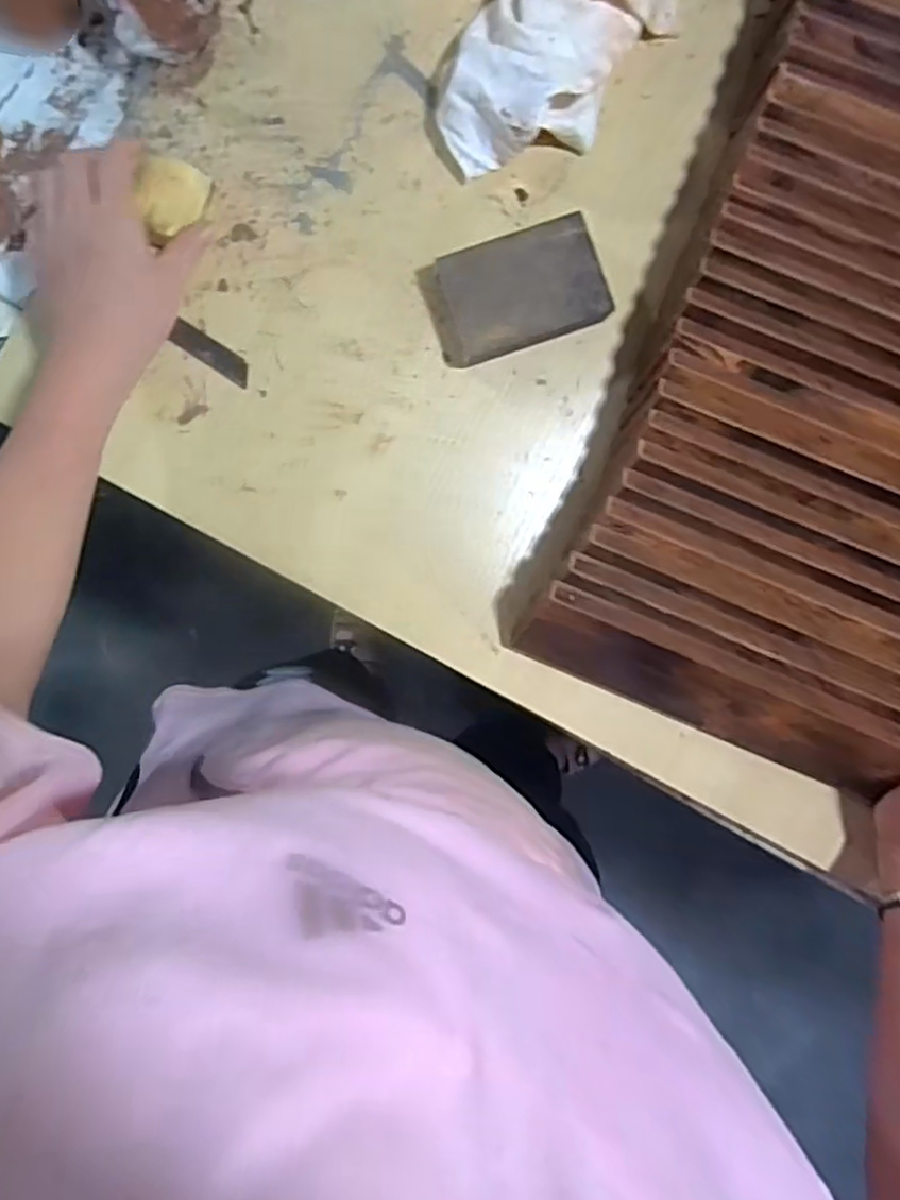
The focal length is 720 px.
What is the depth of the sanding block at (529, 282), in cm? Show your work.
Endpoints: (432, 319), (600, 262)
Real span ≈ 11.5 cm
Apparent span = √((600 - 432)² + (319 - 262)²) = 177 px
Distance from the camera = focal length × real span / apparent span = 720 × 11.5 / 177 = 46.8 cm
